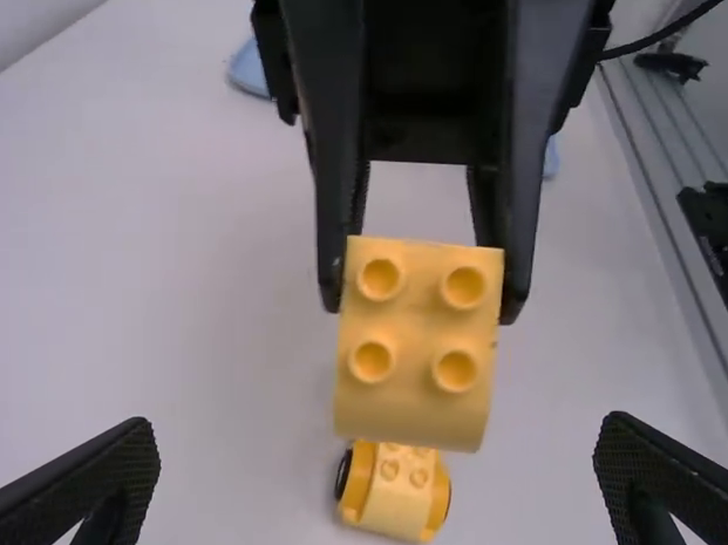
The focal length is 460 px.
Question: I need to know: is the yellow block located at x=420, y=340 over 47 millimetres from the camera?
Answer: yes

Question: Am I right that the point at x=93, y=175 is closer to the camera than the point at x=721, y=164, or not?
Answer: yes

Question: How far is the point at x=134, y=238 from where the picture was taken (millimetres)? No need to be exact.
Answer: 339 millimetres

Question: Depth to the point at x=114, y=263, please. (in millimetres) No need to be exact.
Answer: 323 millimetres

